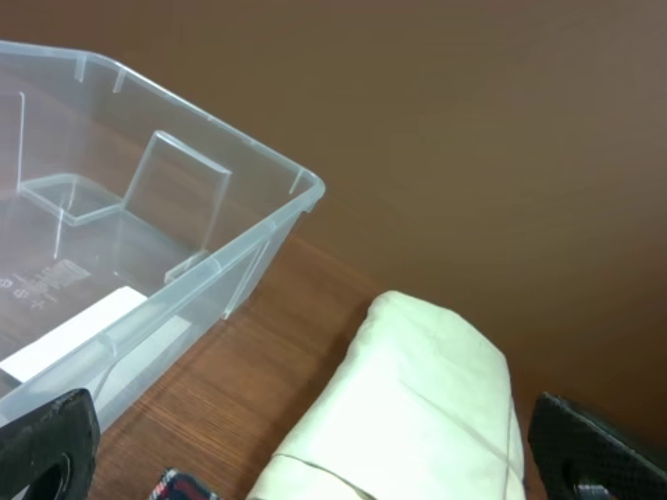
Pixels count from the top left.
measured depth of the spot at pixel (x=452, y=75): 0.526 metres
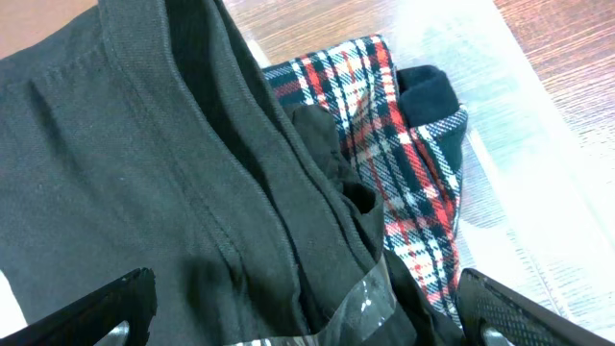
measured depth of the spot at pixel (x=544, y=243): 0.214 metres
